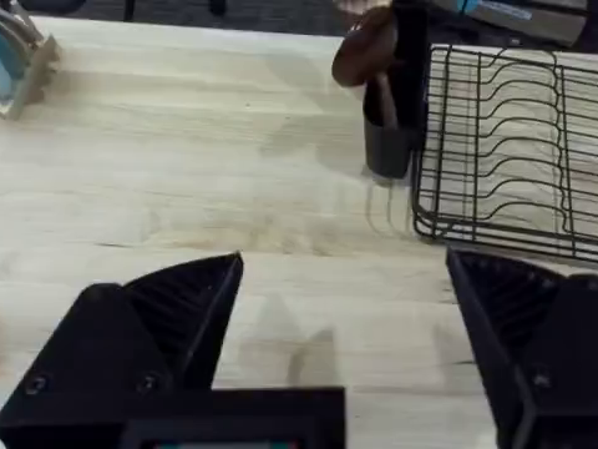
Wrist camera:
Q1. Guess how far the cup located at 389,106 is from the lens. Report lengths in centimetres.
A1. 43.2cm

Q2. Please estimate how far the rack located at 557,149 lies from the cup located at 389,106. Report lengths in centimetres.
A2. 25.9cm

Q3. For the log: distance between the spot at pixel 323,207 and the spot at pixel 502,56 (centimetres)?
A3. 33.4cm

Q4. Compute the depth of the spot at pixel 60,114 in camera coordinates. Report lengths in centimetres.
A4. 57.8cm

Q5. Is the distance from the camera to the spot at pixel 381,97 greater than the distance to the spot at pixel 596,130? Reply YES or NO.
A5. NO

Q6. Estimate depth: the rack located at 557,149. Report lengths in centimetres.
A6. 54.0cm

